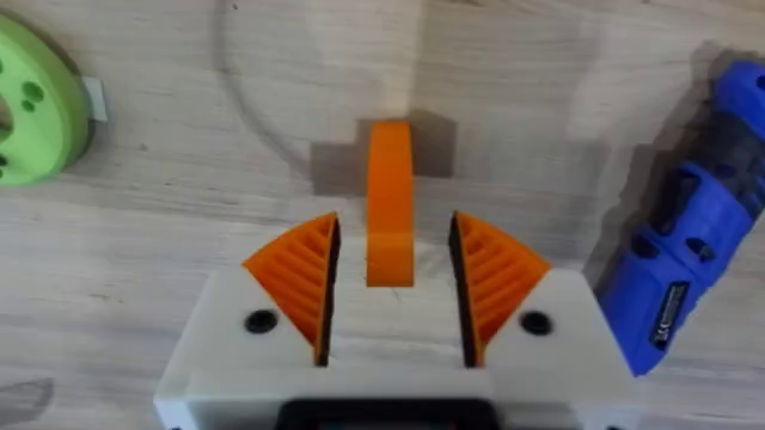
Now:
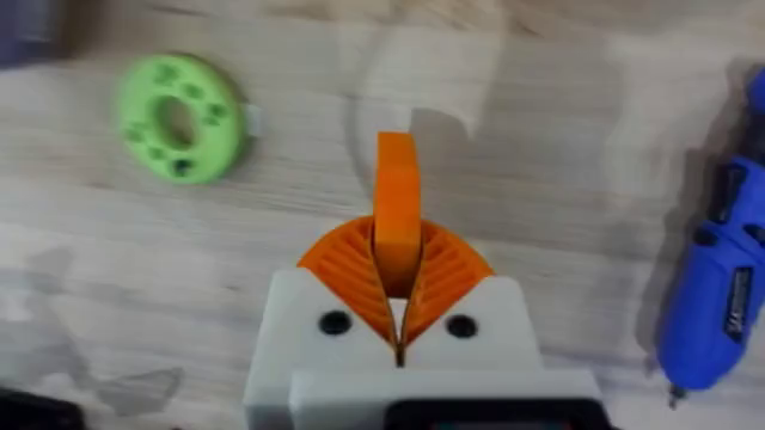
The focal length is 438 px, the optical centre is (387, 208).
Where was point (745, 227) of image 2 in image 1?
[688, 241]
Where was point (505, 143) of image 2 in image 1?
[431, 135]
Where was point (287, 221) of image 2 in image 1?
[162, 223]
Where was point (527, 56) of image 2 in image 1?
[462, 27]
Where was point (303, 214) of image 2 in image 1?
[182, 214]
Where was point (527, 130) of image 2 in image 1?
[458, 120]
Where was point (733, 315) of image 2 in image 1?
[661, 326]
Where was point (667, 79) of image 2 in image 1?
[625, 64]
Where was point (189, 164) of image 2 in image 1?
[6, 160]
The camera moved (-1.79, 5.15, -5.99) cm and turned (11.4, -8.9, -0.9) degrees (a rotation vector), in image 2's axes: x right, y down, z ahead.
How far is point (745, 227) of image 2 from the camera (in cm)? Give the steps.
Same point in image 1: (688, 241)
Lens distortion: small
Without the rotation = (688, 241) rotated by (-11.4, 8.9, 0.9) degrees = (816, 349)
Shift in y = 349 - 227 = 122 px
Pixels from centre = 349 - 208 = 141 px
Depth = (focal length * move down - pixels from centre * move ahead) / shift = (438 * 5.15 - 141 * (-5.99)) / 122 = (2255.7 - (-844.59)) / 122 = 3100.29 / 122 = 25.4 cm
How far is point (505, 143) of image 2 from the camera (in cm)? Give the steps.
Same point in image 1: (431, 135)
Lens distortion: small
Without the rotation = (431, 135) rotated by (-11.4, 8.9, 0.9) degrees = (501, 223)
Shift in y = 223 - 143 = 80 px
Pixels from centre = 223 - 208 = 15 px
Depth = (focal length * move down - pixels from centre * move ahead) / shift = (438 * 5.15 - 15 * (-5.99)) / 80 = (2255.7 - (-89.85)) / 80 = 2345.55 / 80 = 29.3 cm
